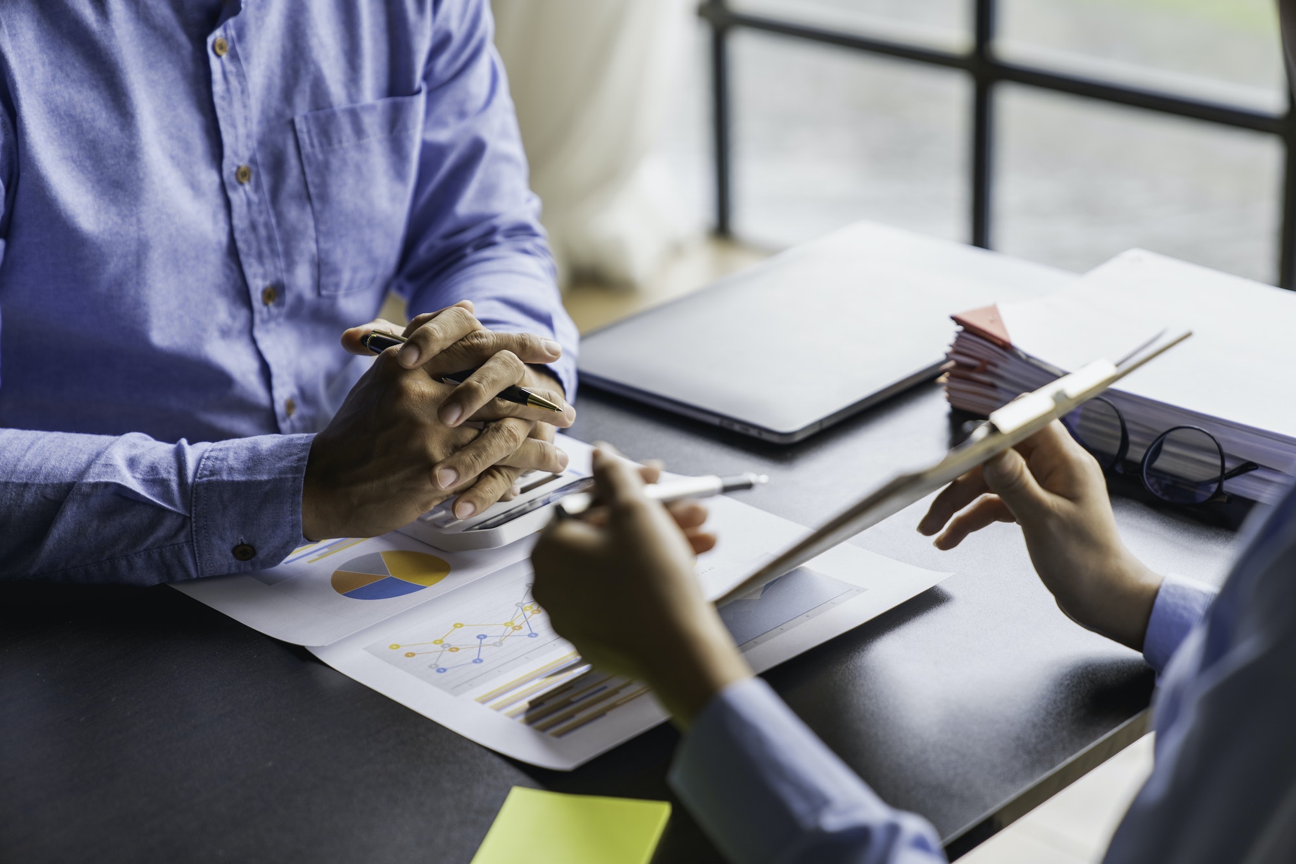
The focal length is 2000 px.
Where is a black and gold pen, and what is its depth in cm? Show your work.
Location: (505, 395)
Edges: (365, 338), (560, 413)
Apparent size = √((560 - 365)² + (413 - 338)²) = 209 px
True size ≈ 12.8 cm
Distance = focal length × true size / apparent size = 2000 × 12.8 / 209 = 122.5 cm
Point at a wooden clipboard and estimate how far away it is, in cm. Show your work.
Location: (964, 455)
Edges: (719, 599), (1190, 331)
Apparent size = √((1190 - 719)² + (599 - 331)²) = 542 px
True size ≈ 25.4 cm
Distance = focal length × true size / apparent size = 2000 × 25.4 / 542 = 93.7 cm
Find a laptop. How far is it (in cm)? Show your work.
Location: (807, 331)
Edges: (582, 382), (1068, 273)
Apparent size = √((1068 - 582)² + (382 - 273)²) = 498 px
True size ≈ 34.8 cm
Distance = focal length × true size / apparent size = 2000 × 34.8 / 498 = 139.8 cm
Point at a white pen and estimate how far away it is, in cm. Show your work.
Location: (674, 489)
Edges: (557, 505), (767, 476)
Apparent size = √((767 - 557)² + (505 - 476)²) = 212 px
True size ≈ 10.0 cm
Distance = focal length × true size / apparent size = 2000 × 10.0 / 212 = 94.3 cm
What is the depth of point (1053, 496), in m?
1.044
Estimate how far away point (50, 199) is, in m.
1.241
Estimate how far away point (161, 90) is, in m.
1.299
